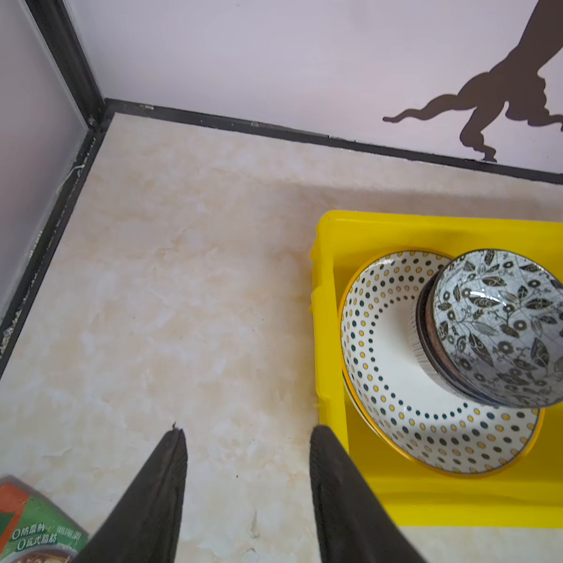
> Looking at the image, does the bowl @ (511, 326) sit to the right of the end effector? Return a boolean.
True
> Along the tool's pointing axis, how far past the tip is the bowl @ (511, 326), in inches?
Roughly 6.7 inches
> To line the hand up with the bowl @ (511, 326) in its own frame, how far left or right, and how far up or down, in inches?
9.6 inches right and 3.3 inches down
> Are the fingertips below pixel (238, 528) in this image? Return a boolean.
False
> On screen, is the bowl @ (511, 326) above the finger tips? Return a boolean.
True
